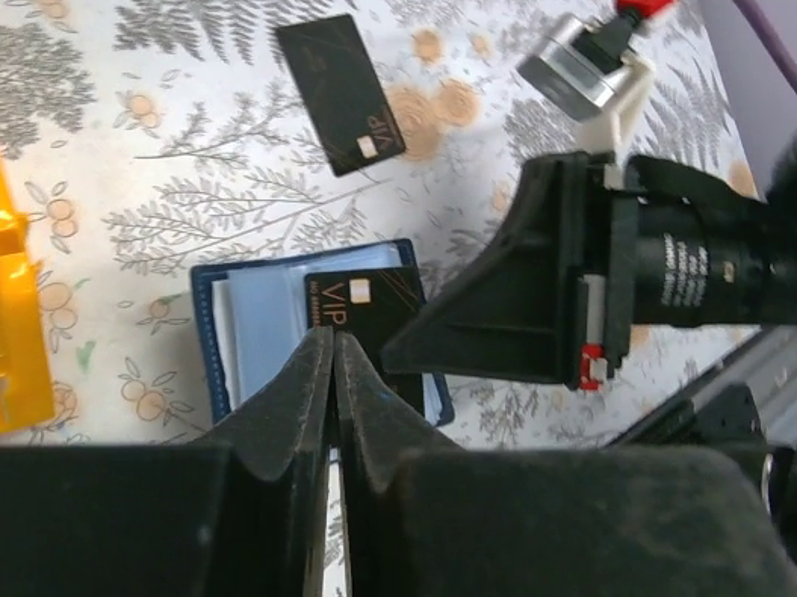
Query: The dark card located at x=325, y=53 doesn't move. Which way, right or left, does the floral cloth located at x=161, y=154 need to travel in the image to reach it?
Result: right
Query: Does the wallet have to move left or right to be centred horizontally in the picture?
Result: right
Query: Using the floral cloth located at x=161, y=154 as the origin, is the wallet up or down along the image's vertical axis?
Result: down
